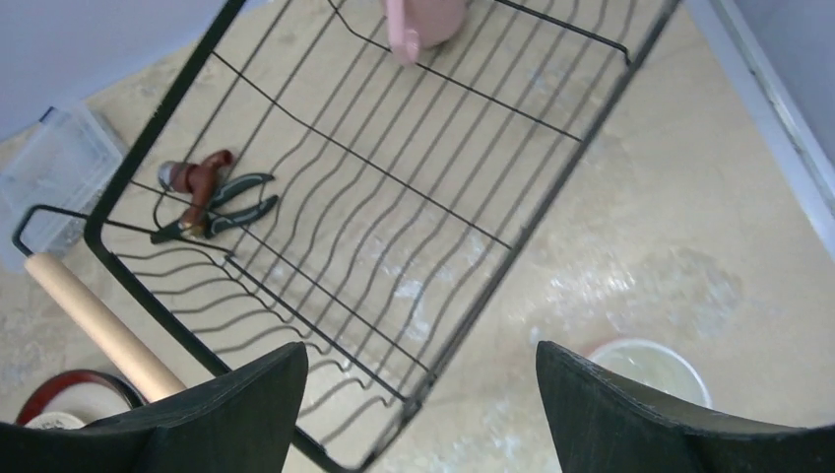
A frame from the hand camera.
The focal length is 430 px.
With the dish rack @ (x=421, y=157) as the fixed target, is the pink mug moved down or up in the image?
(A) down
(B) up
(A) down
Say the robot moves its gripper 69 cm forward in the direction it's pointing. Would the fingertips end up short of where they'd be level with the pink mug?
(A) No
(B) Yes
(A) No
